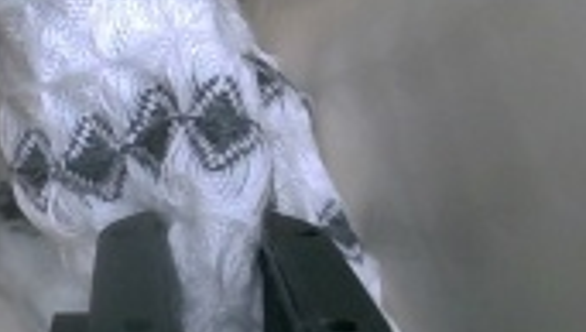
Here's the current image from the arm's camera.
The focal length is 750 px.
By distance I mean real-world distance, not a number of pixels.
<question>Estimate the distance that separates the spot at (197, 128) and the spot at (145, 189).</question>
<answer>~1.1 cm</answer>
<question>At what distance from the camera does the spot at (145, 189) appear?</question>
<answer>~10.1 cm</answer>
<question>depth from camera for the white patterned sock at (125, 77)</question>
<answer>~10.3 cm</answer>
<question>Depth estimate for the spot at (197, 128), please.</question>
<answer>~10.3 cm</answer>
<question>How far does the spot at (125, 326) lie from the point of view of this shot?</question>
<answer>~7.5 cm</answer>
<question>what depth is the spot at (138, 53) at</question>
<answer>~10.4 cm</answer>
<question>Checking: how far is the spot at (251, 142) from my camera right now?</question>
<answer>~10.5 cm</answer>
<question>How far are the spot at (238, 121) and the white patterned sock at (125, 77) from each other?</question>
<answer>~1.7 cm</answer>
